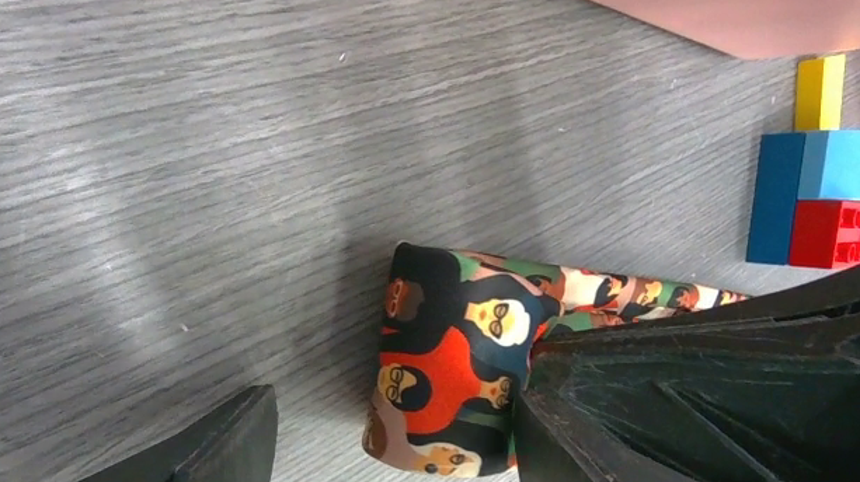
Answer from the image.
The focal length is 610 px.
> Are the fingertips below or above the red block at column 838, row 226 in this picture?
Below
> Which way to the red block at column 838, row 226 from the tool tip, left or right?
Right
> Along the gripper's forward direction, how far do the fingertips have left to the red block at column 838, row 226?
13.0 cm
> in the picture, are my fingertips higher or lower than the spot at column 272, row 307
Lower
